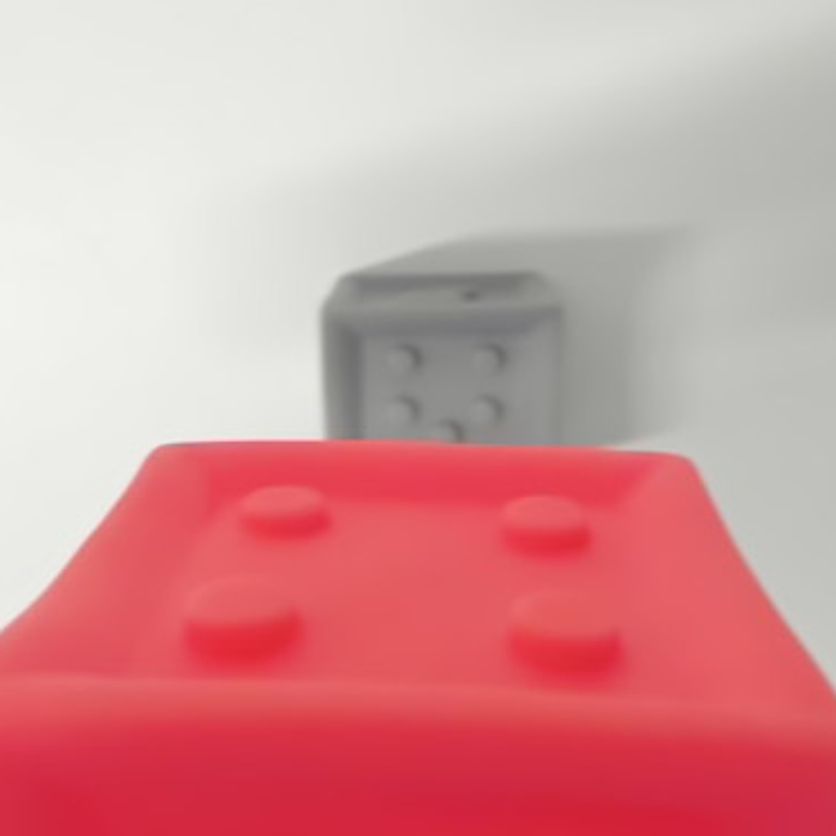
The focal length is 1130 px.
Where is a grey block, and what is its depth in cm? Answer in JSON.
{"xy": [433, 355], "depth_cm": 25.5}
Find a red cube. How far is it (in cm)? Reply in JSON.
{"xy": [359, 720], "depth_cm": 6.7}
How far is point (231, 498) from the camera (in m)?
0.10
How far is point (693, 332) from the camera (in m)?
0.30
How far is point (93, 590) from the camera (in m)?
0.08
